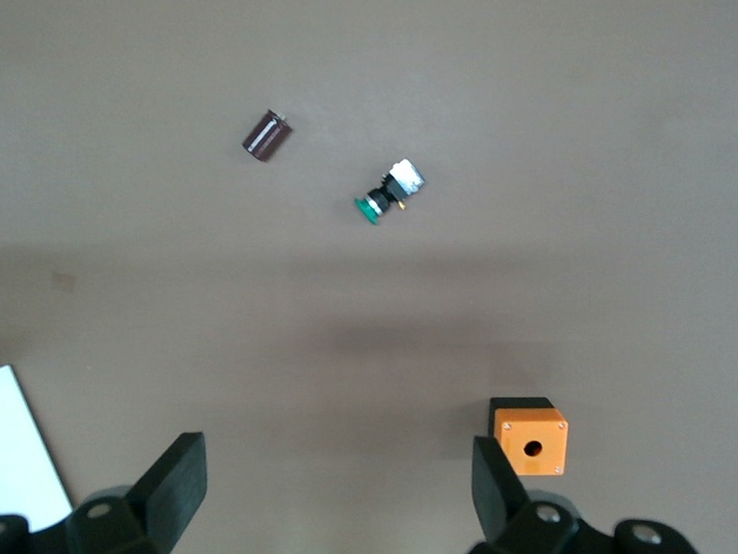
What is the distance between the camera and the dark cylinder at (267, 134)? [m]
0.507 m
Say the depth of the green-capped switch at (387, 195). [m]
0.521 m
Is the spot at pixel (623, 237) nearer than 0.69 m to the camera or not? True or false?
true
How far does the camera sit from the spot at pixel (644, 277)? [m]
0.551 m
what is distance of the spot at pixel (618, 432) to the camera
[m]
0.593 m
